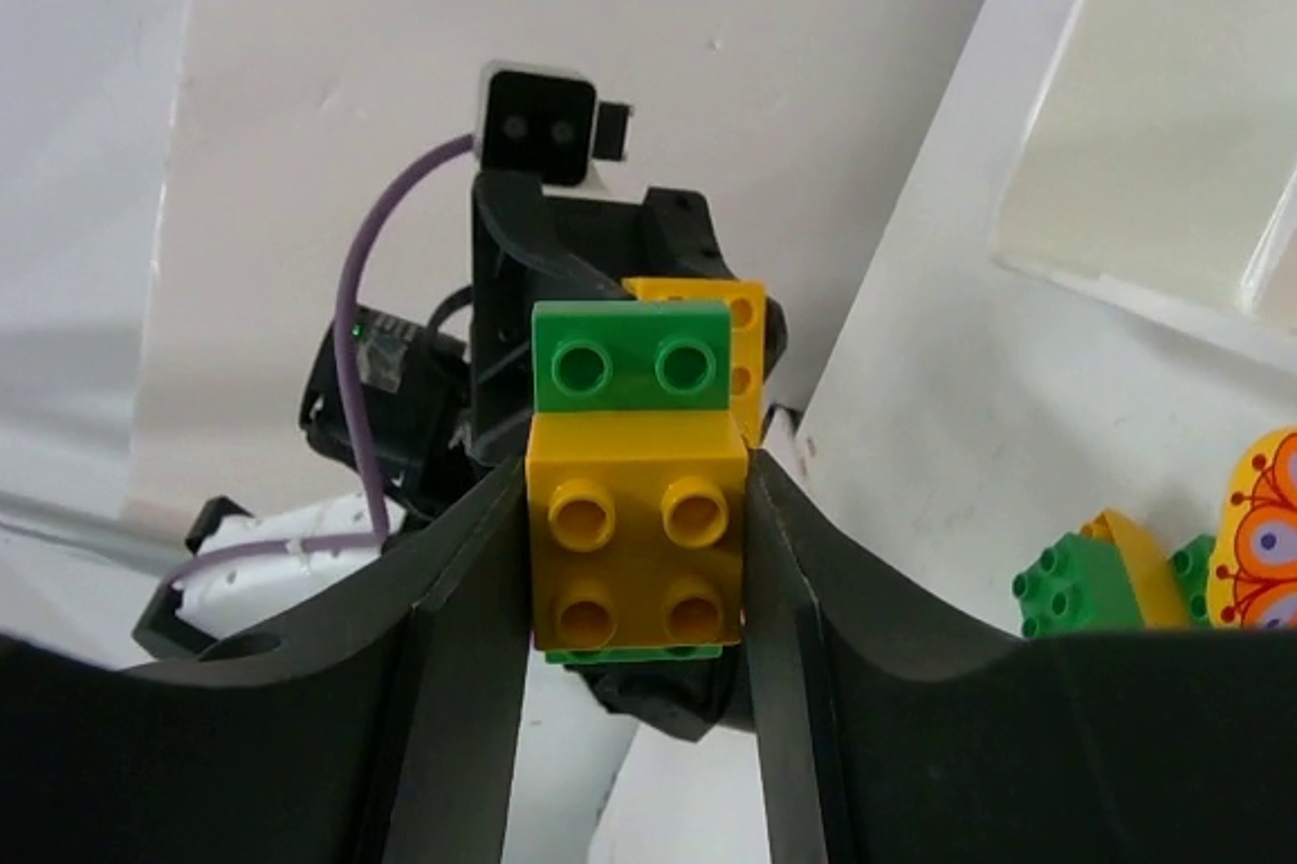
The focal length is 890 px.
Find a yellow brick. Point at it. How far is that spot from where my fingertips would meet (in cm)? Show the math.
Where the fingertips would meet: pixel (641, 471), depth ≈ 14.9 cm
Yellow brick: pixel (636, 494), depth ≈ 12.4 cm
Ahead = object depth - fingertip depth = 12.4 - 14.9 = -2.5 cm
Right of the fingertips ≈ 0.0 cm
Down from the fingertips ≈ 0.0 cm
Total distance = √(ahead² + right² + down²) = √((-2.5)² + 0.0² + 0.0²) = 2.5 cm
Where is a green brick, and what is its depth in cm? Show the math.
Position in the image: (606, 355)
Edge pixels: (532, 356), (728, 356)
Span in pixels = 728 - 532 = 196 px
Actual span ≈ 3.0 cm
Distance from the camera = focal length × actual span / span in pixels = 890 × 3.0 / 196 = 13.6 cm
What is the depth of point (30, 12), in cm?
69.2
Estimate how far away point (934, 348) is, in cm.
53.1
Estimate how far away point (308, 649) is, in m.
0.071
